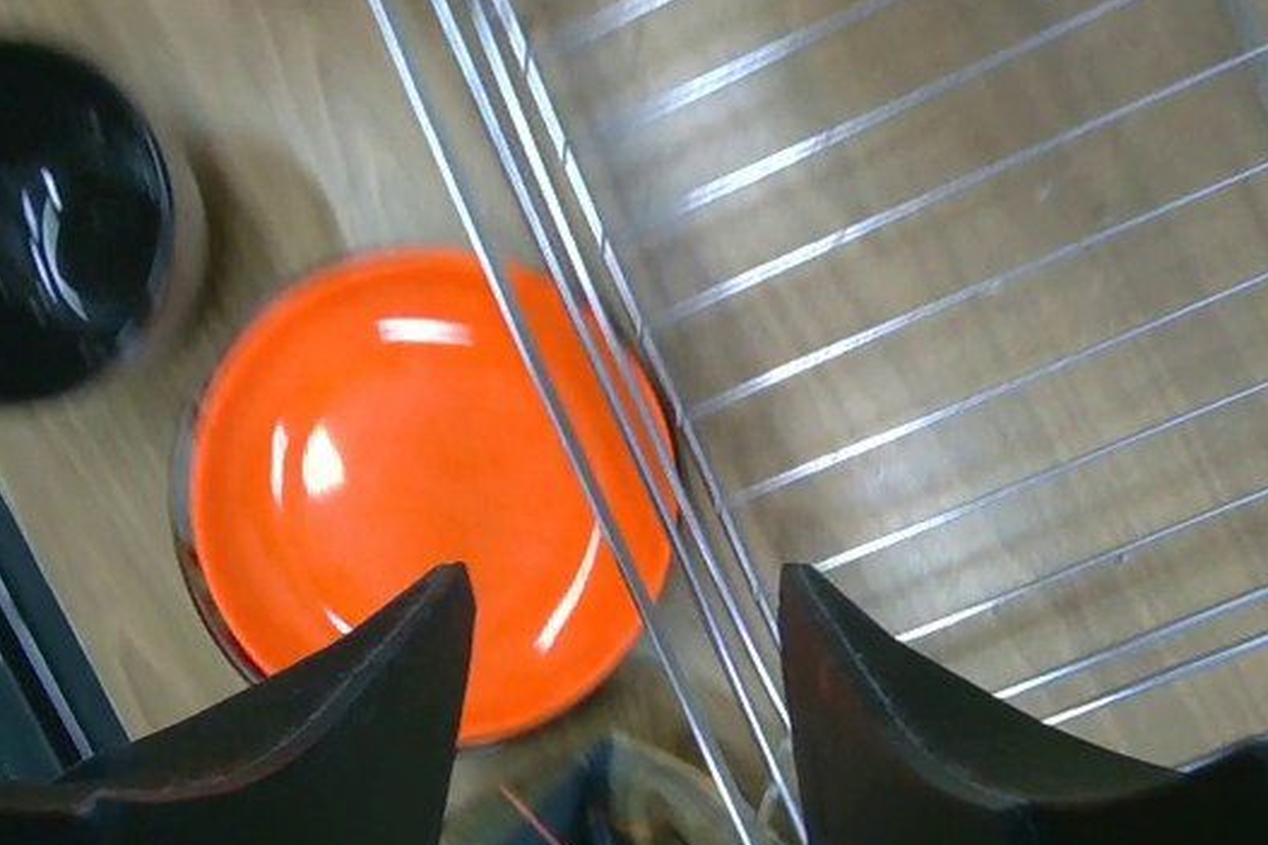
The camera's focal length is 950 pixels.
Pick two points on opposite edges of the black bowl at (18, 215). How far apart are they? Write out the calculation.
Physical size ≈ 10.6 cm
Edges: (45, 44), (45, 398)
Size in the image = 398 − 44 = 354 px
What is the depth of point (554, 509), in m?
0.296
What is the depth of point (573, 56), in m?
0.314
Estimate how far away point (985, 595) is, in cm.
31.5
